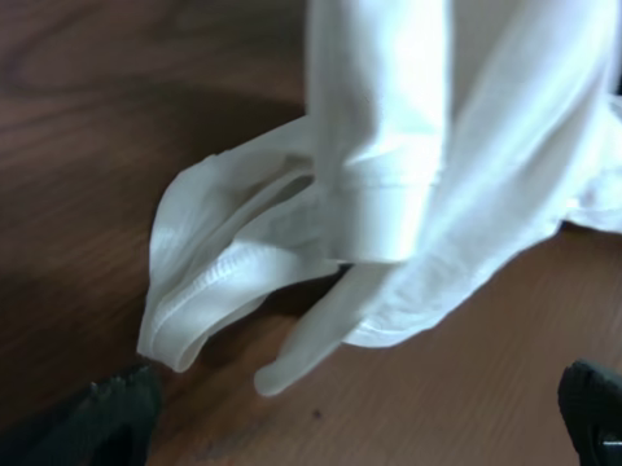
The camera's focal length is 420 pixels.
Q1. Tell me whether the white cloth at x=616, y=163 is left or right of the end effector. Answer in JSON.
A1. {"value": "right"}

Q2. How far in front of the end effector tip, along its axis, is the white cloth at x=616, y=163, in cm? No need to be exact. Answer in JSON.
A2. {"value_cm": 24}

